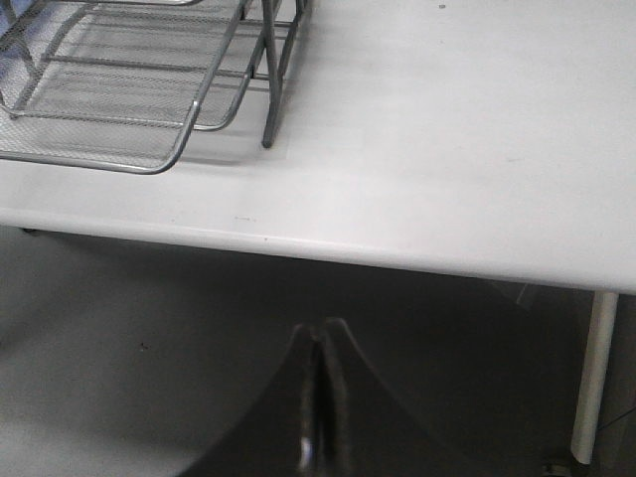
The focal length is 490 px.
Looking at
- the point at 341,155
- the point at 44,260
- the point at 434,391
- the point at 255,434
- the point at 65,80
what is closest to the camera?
the point at 255,434

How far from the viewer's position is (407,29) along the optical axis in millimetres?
610

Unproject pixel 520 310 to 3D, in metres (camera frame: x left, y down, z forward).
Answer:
(-0.482, 0.196, 1.157)

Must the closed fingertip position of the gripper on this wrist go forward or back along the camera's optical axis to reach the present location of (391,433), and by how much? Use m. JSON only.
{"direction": "back", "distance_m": 0.047}

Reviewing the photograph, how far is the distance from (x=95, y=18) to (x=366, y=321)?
2.723 feet

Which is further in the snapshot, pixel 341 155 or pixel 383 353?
pixel 383 353

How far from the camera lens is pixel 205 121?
0.515 metres

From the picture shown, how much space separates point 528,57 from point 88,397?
1.115 m

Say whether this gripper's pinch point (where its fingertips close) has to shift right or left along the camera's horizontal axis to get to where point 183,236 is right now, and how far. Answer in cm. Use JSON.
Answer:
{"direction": "left", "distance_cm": 12.2}

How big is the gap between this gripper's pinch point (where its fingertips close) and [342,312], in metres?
1.085

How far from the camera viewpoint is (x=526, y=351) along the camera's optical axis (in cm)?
110.5

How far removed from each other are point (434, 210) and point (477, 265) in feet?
0.211

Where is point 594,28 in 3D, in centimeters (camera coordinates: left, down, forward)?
(-33.8, -24.0, 59.5)

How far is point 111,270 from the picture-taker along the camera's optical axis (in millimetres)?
1309

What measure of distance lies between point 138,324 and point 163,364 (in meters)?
0.130

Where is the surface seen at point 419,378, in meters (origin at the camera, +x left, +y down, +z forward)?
(-0.231, 0.333, 1.084)

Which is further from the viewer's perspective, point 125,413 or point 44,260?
point 44,260

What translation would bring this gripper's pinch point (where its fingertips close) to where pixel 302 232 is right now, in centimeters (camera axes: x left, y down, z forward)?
(1.4, -2.7, 32.3)

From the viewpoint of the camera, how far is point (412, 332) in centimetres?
114.2

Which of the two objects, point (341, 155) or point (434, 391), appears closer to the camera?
point (341, 155)

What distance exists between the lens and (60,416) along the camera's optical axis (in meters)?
1.111

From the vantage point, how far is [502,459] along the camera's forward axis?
0.983 metres

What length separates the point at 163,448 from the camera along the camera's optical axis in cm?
105.5

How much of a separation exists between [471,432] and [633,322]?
0.420 meters

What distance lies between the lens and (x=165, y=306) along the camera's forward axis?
1.244 metres

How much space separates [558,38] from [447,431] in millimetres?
782

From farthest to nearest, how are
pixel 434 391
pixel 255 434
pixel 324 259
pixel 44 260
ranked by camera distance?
1. pixel 44 260
2. pixel 434 391
3. pixel 324 259
4. pixel 255 434
